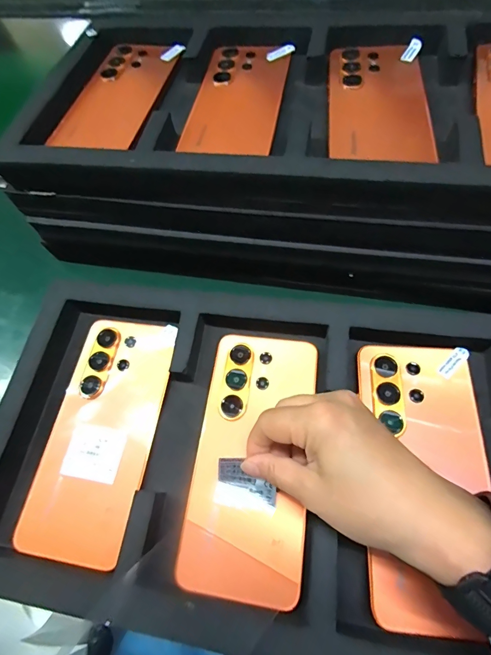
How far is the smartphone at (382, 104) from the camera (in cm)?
29.4
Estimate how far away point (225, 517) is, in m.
0.24
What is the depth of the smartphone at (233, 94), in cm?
31.3
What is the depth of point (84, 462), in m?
0.26
